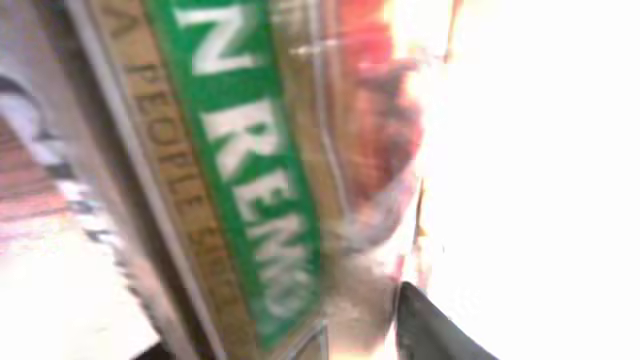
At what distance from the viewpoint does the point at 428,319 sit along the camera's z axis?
69mm
